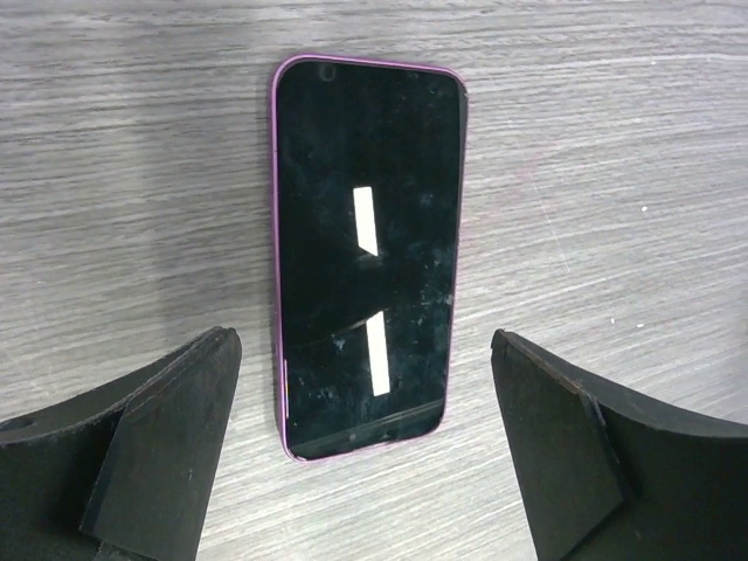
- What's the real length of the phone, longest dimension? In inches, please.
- Around 5.7 inches long.
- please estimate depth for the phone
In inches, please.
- The depth is 6.1 inches.
